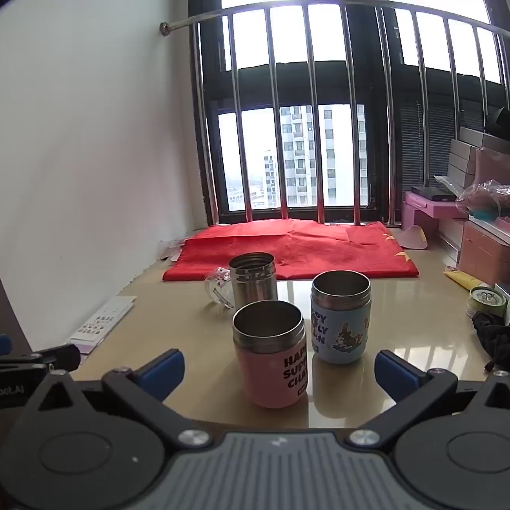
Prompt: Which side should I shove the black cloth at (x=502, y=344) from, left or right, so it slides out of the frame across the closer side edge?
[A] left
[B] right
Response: A

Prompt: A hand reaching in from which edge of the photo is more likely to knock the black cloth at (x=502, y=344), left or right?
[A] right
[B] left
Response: A

